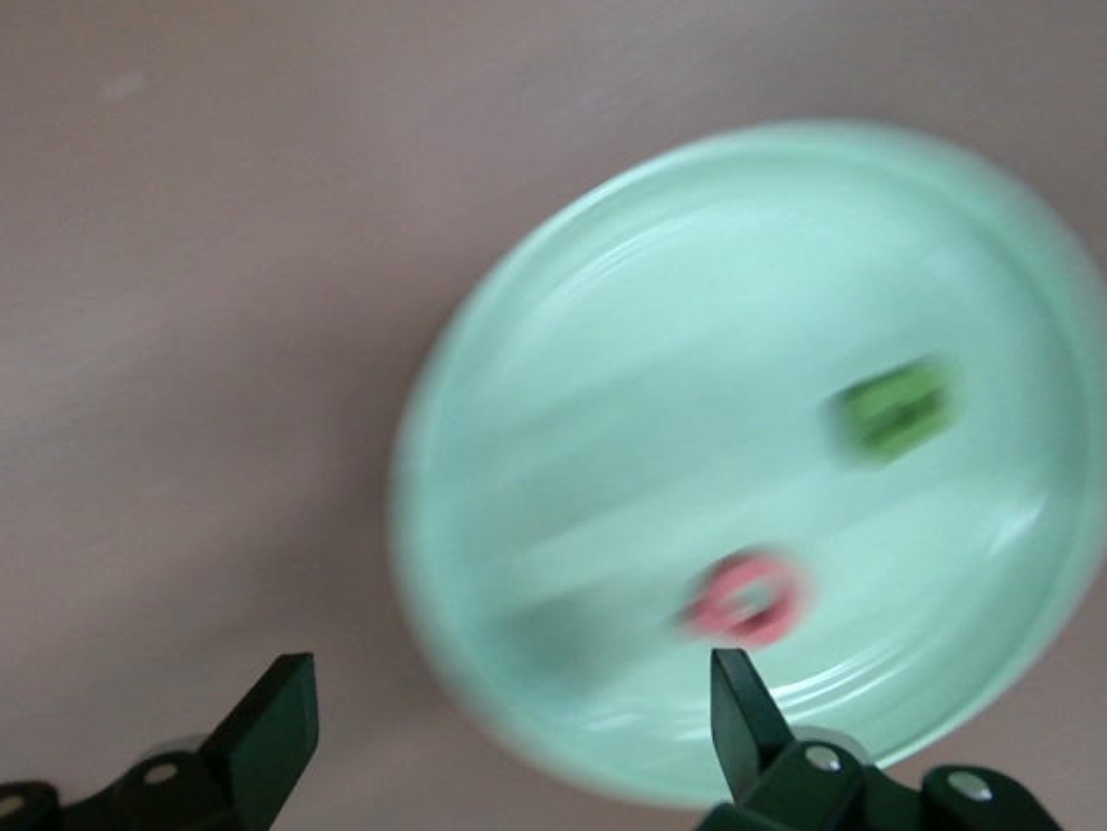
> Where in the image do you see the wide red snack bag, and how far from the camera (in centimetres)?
Can't see any wide red snack bag.
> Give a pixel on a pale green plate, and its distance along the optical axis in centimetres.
(571, 435), 19.8 centimeters
